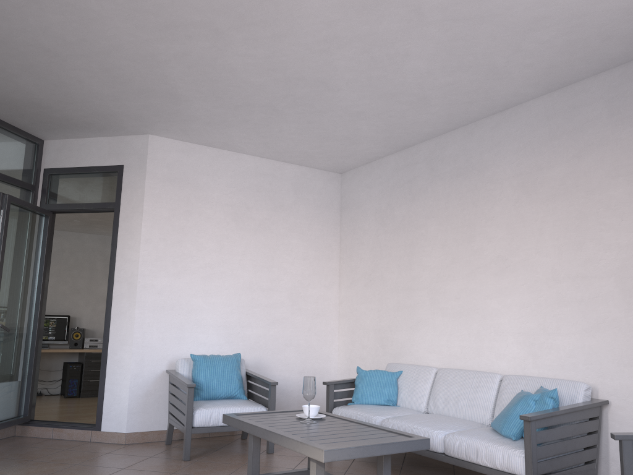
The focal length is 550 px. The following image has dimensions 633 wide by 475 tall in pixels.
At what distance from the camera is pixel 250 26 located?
340 cm

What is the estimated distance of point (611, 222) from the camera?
3.71 metres

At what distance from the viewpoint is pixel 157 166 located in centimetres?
538

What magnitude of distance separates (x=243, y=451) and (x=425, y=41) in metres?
3.60

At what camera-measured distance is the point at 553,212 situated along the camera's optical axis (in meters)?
4.09

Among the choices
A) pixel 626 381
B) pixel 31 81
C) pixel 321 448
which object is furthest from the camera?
pixel 31 81

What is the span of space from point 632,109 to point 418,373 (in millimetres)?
2640

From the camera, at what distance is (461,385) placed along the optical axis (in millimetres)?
4330

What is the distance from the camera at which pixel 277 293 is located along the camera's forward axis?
5907 mm

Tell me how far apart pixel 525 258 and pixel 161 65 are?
3089mm

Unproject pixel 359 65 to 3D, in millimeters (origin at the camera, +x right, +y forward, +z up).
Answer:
(304, 3873, 1212)

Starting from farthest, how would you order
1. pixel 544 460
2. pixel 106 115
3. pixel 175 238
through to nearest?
1. pixel 175 238
2. pixel 106 115
3. pixel 544 460

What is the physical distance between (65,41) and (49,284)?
21.2ft

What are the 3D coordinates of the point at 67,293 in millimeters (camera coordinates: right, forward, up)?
(-4201, 9233, -942)

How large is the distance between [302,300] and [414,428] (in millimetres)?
2388

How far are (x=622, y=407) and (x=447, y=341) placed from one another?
156cm

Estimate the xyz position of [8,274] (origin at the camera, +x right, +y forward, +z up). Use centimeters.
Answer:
(-272, 485, -33)

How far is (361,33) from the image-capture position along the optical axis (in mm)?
3447

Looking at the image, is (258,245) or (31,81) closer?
(31,81)

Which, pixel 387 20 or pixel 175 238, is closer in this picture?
pixel 387 20

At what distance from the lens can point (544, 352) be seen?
4026mm

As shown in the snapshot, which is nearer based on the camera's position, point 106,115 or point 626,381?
point 626,381

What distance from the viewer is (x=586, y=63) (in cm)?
376
